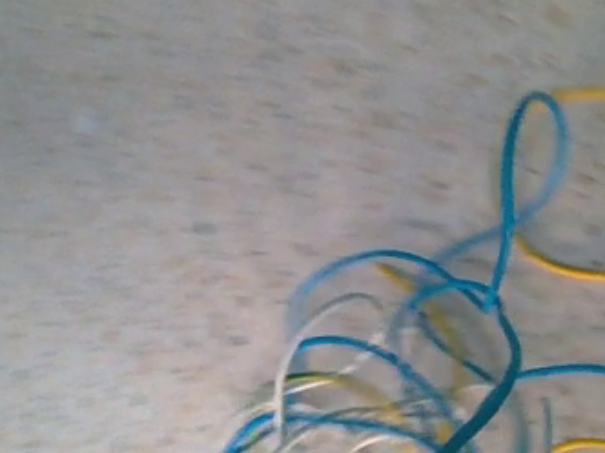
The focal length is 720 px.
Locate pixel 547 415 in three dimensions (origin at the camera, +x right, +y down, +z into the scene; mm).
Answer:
(59, 46, 165)

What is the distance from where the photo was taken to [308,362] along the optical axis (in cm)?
20.4

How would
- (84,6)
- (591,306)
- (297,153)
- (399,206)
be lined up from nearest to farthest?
(591,306) → (399,206) → (297,153) → (84,6)

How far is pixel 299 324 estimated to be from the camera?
0.683ft

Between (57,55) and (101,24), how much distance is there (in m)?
0.024

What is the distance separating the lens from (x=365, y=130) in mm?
206

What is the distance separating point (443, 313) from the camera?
0.184 metres

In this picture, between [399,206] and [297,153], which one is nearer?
[399,206]

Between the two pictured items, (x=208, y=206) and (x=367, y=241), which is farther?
(x=208, y=206)

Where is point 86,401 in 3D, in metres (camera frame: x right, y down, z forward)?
(-0.072, 0.060, 0.251)

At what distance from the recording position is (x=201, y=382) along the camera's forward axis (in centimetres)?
22.5

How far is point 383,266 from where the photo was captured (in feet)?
0.642

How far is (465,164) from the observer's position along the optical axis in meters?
0.187

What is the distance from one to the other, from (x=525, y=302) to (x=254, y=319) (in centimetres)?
8.3

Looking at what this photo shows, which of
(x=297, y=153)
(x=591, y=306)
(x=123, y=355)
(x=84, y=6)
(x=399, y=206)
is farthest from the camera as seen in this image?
(x=84, y=6)

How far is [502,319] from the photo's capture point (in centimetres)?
17.5

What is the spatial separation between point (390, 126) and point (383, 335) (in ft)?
0.193

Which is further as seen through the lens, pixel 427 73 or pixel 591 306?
pixel 427 73

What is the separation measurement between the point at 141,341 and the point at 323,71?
10.5cm

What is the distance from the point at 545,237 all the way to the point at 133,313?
13.9 centimetres

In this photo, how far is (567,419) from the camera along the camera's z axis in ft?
0.531

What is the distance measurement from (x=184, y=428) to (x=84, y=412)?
4.5 centimetres

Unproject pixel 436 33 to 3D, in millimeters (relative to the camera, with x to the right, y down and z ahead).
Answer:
(37, -54, 198)
